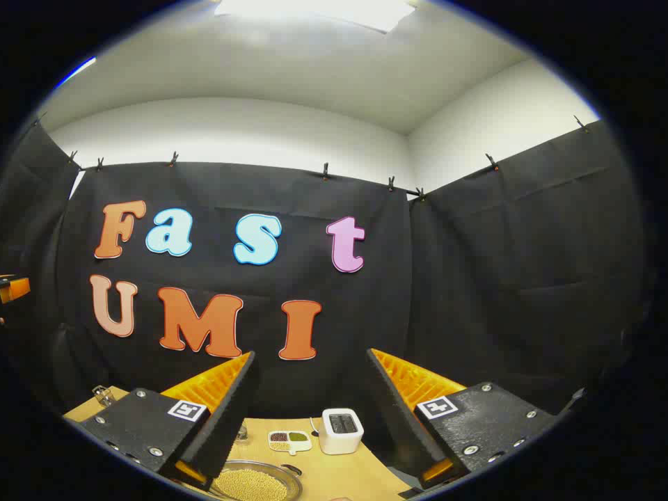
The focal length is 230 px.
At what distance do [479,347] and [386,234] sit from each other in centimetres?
76.0

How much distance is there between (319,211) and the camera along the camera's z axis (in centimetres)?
101.6

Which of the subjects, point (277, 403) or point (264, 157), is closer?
point (277, 403)

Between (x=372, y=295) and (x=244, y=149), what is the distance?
1841mm

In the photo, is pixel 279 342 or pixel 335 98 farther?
pixel 335 98

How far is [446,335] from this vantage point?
83.5cm

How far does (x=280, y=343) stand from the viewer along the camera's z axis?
0.825 metres

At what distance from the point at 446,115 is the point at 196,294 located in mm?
3266

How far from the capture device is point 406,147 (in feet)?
9.598

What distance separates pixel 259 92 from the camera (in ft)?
6.284

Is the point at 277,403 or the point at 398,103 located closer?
the point at 277,403

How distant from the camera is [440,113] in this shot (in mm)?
2185

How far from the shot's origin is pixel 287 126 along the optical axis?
2045 millimetres

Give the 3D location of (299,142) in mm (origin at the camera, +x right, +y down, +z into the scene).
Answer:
(-333, -1300, 2086)

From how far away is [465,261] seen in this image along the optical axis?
87.6 cm

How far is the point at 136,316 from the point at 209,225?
54.4 centimetres

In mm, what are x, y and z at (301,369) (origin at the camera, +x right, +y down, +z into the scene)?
(-126, 580, 823)
